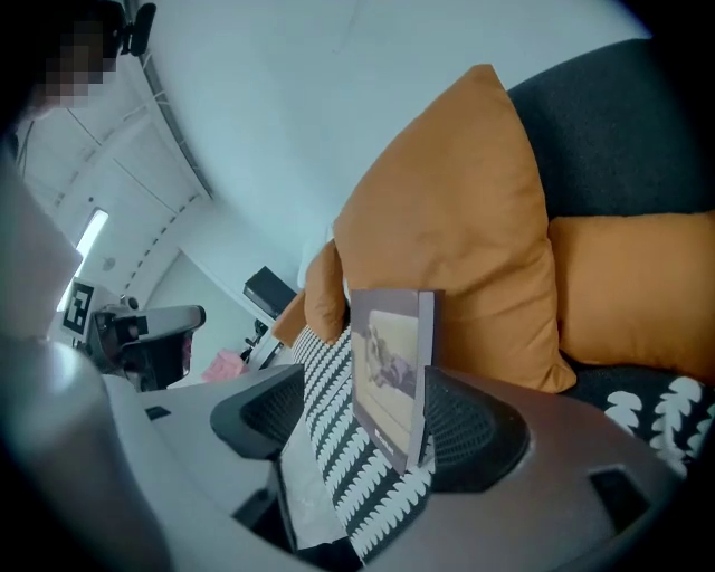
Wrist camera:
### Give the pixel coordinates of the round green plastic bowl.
I can't spot any round green plastic bowl.

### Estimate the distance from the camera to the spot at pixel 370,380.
22.2 centimeters

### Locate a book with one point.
390,364

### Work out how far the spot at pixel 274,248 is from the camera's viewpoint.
250.0 centimeters

